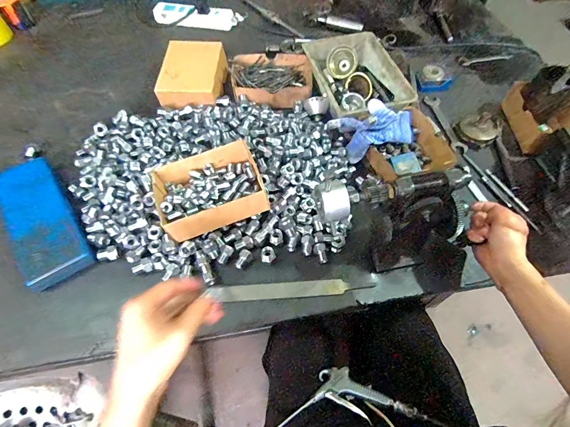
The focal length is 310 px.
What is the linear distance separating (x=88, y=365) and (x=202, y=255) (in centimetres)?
21.4

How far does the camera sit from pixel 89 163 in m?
0.599

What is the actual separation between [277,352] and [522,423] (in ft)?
3.048

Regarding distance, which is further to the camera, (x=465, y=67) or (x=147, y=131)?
(x=465, y=67)

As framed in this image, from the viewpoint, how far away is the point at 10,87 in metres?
0.783

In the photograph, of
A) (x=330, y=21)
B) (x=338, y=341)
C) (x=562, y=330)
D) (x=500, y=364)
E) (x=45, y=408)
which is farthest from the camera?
(x=500, y=364)

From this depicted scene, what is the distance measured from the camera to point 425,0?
88.7cm

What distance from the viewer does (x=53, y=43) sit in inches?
35.78

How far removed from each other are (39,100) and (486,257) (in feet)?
3.196

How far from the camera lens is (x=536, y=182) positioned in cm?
59.2

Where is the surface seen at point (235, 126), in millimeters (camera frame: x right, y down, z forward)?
(-98, -171, 636)

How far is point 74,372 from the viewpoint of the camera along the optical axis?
43.2 cm

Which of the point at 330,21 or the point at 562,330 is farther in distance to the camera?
the point at 330,21

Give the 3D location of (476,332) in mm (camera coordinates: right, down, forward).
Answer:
(658, 411, 1021)

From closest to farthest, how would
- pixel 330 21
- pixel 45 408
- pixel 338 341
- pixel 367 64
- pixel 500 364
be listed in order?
1. pixel 45 408
2. pixel 338 341
3. pixel 367 64
4. pixel 330 21
5. pixel 500 364

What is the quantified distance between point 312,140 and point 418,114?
224 mm

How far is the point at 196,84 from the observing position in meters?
0.679

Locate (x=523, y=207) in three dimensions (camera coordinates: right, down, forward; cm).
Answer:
(43.8, -1.0, 55.3)

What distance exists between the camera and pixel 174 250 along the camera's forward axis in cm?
48.0

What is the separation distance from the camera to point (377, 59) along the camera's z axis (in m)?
0.730

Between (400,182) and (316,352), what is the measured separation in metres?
0.368

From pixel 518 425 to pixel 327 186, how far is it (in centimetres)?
113.6

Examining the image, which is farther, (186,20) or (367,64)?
(186,20)
